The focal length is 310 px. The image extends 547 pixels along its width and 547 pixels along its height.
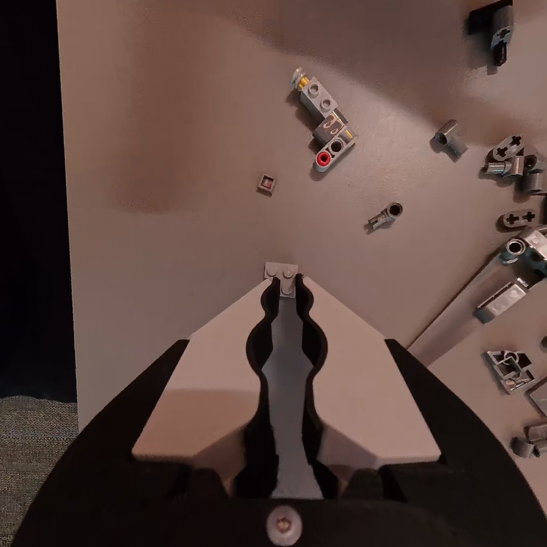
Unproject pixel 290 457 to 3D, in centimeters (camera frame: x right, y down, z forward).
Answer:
(0.9, 9.9, 15.5)

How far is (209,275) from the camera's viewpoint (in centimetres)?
16.2

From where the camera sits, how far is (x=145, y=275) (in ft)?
0.539

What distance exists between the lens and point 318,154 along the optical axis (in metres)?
0.148

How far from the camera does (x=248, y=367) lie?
0.082 meters

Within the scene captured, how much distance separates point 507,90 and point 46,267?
386 mm

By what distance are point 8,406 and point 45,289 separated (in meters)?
0.968

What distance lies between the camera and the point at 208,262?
0.162m

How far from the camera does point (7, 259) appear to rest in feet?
0.995

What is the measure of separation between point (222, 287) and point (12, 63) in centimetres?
30.7

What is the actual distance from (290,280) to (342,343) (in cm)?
7.0

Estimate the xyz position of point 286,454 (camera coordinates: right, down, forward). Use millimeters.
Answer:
(7, 97, 155)

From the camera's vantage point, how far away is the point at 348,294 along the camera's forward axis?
6.11 inches

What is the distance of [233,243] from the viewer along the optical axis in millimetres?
161

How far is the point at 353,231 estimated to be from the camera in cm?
15.6

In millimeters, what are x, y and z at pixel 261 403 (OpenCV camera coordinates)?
(-3, 32, 71)

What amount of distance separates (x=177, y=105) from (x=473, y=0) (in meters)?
0.144

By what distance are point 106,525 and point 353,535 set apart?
41 millimetres
